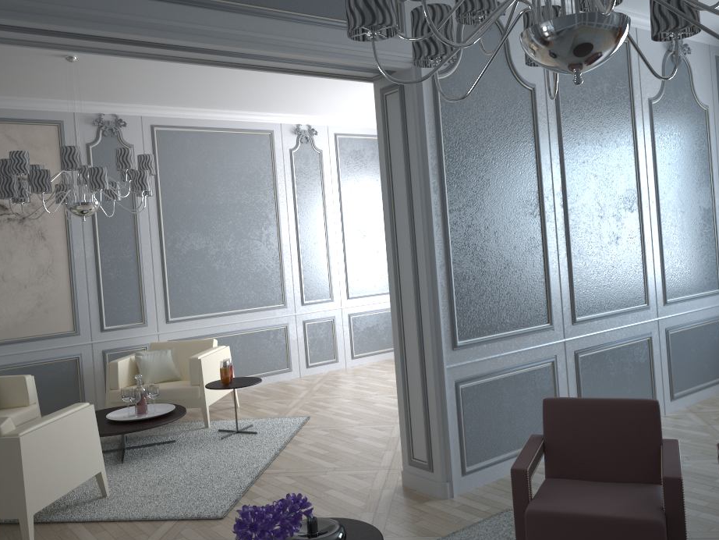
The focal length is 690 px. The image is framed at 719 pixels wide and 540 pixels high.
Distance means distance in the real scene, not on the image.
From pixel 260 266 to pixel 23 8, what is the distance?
4.71 meters

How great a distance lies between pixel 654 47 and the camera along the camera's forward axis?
4.80 meters

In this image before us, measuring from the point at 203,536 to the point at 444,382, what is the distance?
1.37m

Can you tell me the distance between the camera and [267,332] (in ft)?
23.1

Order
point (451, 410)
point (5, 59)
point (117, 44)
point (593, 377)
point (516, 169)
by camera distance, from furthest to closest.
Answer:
point (5, 59)
point (593, 377)
point (516, 169)
point (451, 410)
point (117, 44)

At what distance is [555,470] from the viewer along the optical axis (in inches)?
110

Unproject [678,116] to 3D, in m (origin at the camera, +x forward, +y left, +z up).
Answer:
(4.97, -2.32, 1.11)

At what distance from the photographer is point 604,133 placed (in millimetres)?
4420

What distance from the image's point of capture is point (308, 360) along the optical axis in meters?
7.32

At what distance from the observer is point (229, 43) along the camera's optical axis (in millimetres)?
2875

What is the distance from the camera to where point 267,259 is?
23.2 feet

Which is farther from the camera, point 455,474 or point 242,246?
point 242,246

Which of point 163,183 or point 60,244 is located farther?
point 163,183

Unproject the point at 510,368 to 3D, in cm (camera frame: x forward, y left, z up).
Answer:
(385, -84, -55)

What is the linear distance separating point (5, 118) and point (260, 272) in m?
2.65

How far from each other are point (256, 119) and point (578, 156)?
148 inches

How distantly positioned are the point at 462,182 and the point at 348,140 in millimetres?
4221

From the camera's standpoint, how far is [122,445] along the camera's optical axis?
5034 mm

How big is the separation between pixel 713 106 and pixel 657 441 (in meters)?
3.62

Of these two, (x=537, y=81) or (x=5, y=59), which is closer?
(x=537, y=81)

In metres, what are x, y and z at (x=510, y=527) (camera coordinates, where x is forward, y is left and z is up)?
(3.11, -0.67, -1.15)

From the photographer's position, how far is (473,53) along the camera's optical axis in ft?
12.2

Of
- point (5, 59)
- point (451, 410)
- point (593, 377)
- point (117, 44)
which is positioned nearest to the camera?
point (117, 44)
